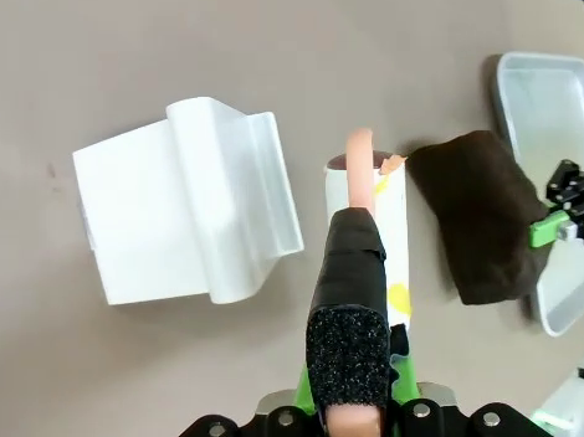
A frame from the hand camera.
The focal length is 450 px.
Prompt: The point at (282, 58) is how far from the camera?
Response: 0.350 m

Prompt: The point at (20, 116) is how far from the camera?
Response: 0.254 m

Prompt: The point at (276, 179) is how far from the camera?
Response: 0.325 m

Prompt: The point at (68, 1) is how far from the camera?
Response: 0.267 m

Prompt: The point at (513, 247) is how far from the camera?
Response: 0.360 m

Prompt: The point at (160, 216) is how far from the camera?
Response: 0.253 m

